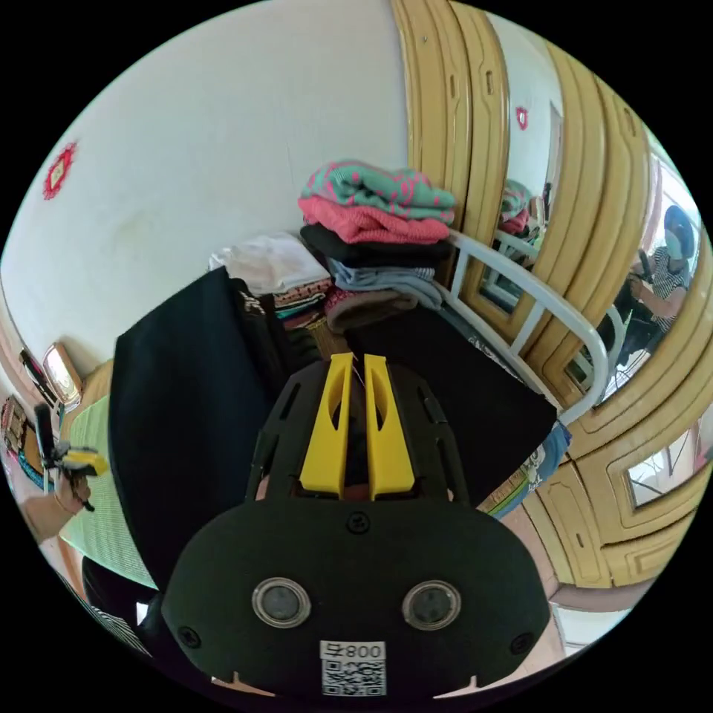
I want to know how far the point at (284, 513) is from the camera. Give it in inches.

It's roughly 1.8in from the lens.

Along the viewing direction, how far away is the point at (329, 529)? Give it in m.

Close to 0.043m.

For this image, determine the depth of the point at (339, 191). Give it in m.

The camera is 0.273m from the point at (339, 191).

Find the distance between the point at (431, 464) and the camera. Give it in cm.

Approximately 6.4cm.

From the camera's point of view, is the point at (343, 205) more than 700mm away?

No.

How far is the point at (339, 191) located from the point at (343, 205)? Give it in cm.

~2.9cm

